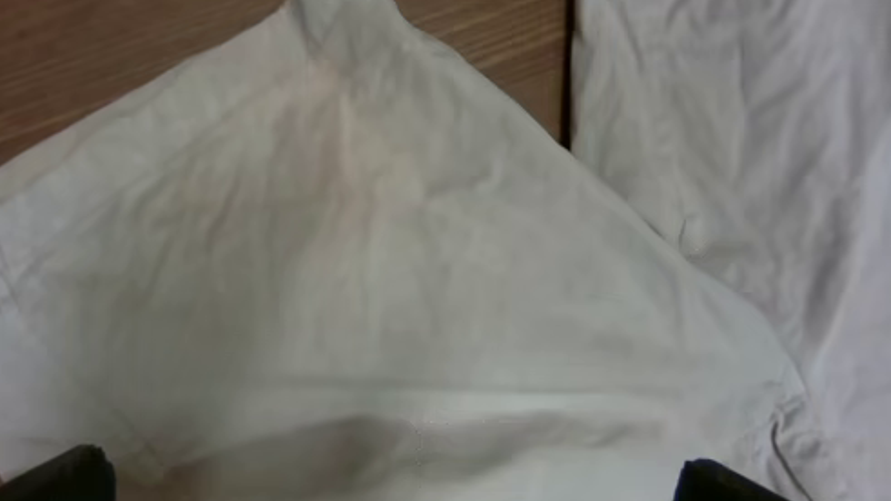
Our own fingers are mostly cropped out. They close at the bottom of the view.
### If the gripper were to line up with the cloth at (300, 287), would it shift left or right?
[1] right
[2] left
2

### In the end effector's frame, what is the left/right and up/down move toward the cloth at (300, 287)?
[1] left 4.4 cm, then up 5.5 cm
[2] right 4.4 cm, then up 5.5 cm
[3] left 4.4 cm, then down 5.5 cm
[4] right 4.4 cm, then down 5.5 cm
3

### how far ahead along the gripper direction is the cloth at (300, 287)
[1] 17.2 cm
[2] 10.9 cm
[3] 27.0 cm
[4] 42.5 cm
1

